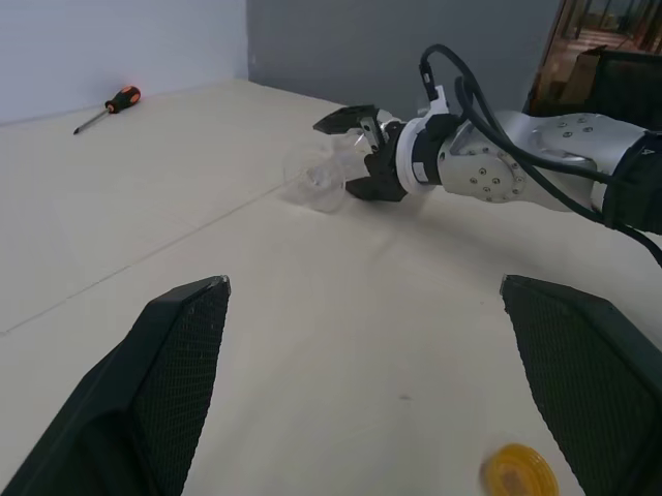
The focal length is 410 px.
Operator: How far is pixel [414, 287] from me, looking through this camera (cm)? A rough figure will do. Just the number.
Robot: 33
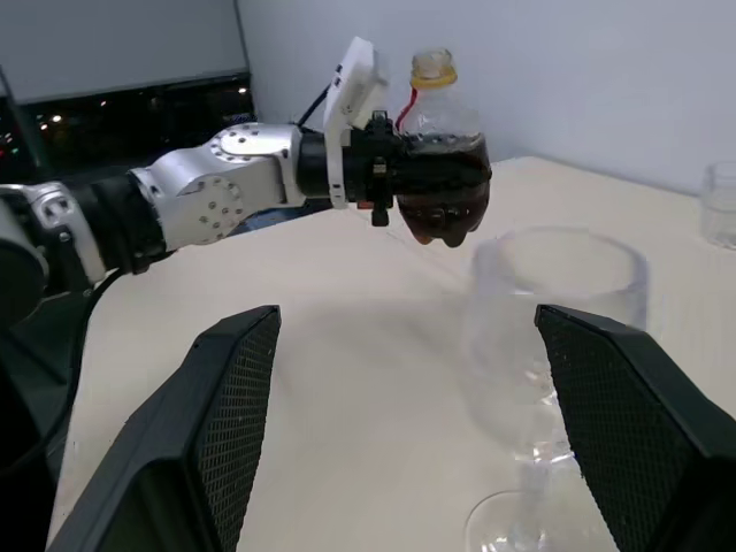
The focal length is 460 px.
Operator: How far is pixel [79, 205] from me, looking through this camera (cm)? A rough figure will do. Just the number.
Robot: 29
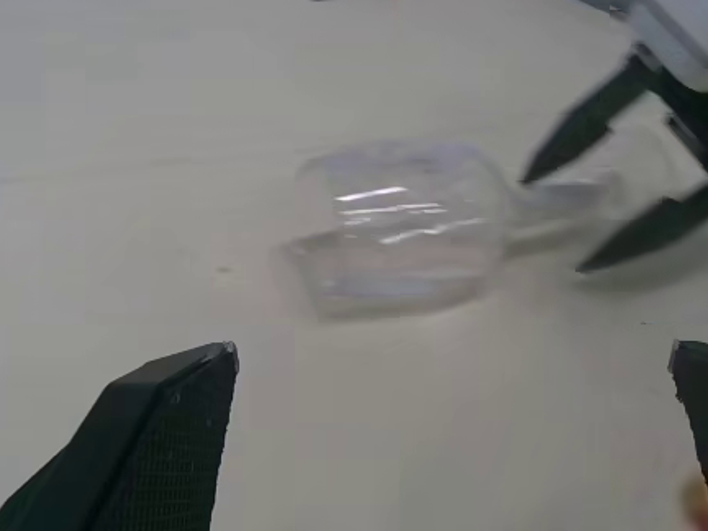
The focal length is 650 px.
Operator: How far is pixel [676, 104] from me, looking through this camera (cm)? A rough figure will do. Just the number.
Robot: 28
